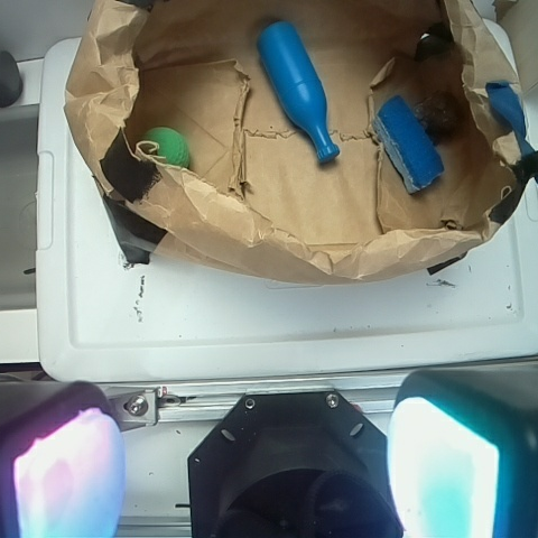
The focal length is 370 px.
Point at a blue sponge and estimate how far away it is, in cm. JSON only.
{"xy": [407, 141], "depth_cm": 26.5}
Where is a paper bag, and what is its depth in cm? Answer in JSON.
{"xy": [240, 231], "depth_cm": 16.7}
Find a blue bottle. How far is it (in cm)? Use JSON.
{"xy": [296, 87], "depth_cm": 26.9}
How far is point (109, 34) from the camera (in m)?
0.192
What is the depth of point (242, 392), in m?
0.277
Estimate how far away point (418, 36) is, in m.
0.277
